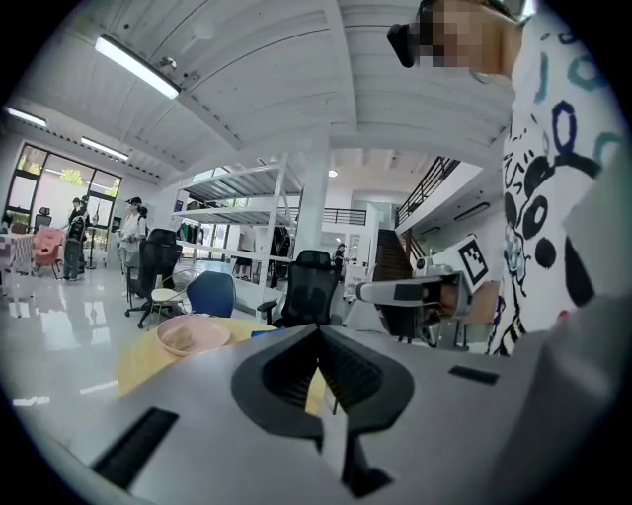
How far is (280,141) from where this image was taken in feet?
6.286

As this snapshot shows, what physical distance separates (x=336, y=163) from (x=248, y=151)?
5778 millimetres

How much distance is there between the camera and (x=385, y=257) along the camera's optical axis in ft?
16.751

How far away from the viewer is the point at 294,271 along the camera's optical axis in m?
1.485

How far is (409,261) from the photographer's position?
459.3 centimetres

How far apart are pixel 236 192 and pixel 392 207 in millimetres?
7055

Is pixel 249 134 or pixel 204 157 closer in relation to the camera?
pixel 249 134

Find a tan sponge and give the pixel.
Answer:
(181, 338)

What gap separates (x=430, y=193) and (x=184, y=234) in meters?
7.968

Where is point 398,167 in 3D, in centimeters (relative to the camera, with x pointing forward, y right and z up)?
(625.3, 411.5, 421.9)

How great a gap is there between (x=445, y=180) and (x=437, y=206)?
62.5 centimetres

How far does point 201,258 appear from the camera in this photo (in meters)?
5.410

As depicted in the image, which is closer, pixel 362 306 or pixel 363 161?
pixel 362 306

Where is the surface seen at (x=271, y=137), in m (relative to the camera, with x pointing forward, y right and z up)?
(1.971, -0.694, 1.815)

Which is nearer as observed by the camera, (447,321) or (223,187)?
(447,321)

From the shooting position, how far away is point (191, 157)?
2.443 m

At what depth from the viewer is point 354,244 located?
6.978 meters

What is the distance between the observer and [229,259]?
21.669 ft
